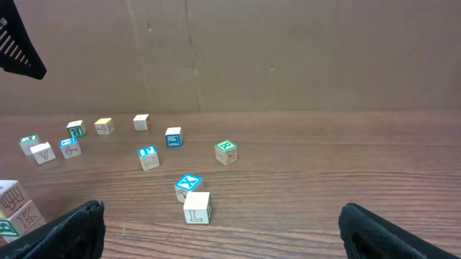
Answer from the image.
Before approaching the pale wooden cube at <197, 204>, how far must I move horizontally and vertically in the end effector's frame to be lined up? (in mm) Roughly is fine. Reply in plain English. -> You'd move 40 millimeters left and 142 millimeters down.
